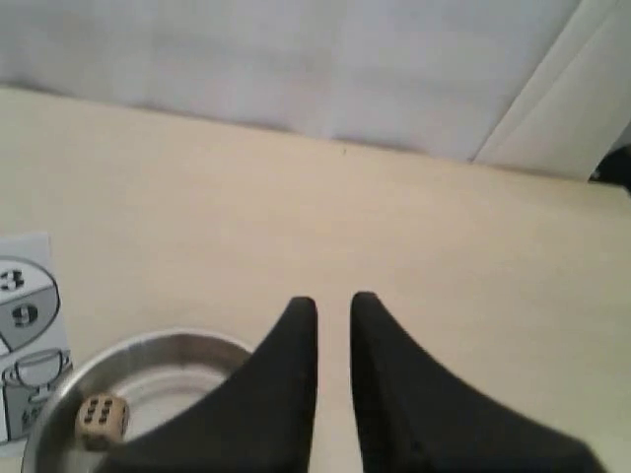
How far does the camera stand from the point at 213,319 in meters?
0.447

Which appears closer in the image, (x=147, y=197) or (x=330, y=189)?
(x=147, y=197)

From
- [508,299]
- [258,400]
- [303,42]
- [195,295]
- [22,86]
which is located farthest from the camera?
[22,86]

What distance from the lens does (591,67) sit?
61.0cm

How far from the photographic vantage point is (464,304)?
520 mm

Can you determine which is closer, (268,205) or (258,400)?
(258,400)

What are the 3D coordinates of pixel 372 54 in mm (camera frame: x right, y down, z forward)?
(71, -202, 604)

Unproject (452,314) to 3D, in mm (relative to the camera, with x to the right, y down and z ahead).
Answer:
(143, 101, 507)

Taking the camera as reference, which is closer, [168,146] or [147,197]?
[147,197]

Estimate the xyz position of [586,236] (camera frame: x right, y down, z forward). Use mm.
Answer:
(358, 25, 646)

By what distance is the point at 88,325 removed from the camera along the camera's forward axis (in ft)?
1.381

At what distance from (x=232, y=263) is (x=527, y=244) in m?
0.369

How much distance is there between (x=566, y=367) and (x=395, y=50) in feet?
1.315

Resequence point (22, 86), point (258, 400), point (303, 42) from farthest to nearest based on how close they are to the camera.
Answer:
1. point (22, 86)
2. point (303, 42)
3. point (258, 400)

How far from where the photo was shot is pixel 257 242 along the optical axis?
1.725 feet

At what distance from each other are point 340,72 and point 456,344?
35.8cm

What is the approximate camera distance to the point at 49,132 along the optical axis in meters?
0.590

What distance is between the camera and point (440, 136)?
0.698m

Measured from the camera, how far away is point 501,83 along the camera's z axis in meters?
0.631

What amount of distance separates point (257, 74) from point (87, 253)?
1.003ft

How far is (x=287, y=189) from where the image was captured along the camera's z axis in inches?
23.58

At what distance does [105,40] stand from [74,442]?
460 millimetres

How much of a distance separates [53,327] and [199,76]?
35.8 cm
